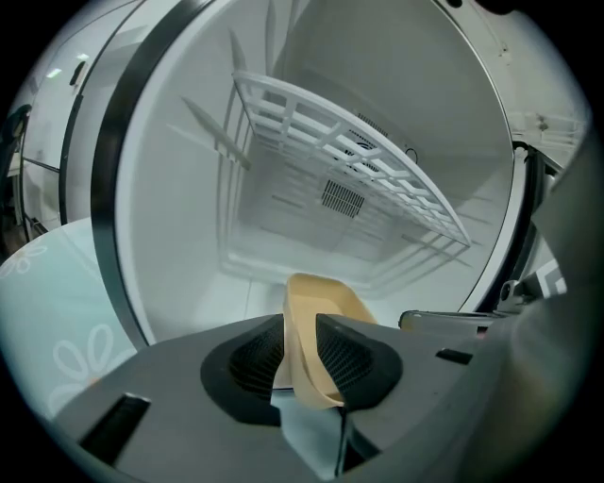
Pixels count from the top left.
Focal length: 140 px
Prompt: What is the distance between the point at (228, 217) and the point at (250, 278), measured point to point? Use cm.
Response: 10.6 centimetres

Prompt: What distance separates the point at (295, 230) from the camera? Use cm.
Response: 26.4 centimetres

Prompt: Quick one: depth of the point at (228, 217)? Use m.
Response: 0.179 metres

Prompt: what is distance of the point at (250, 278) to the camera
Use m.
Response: 0.225 metres

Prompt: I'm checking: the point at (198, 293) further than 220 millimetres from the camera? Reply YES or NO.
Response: NO

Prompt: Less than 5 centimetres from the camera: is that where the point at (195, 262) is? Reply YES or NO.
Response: NO

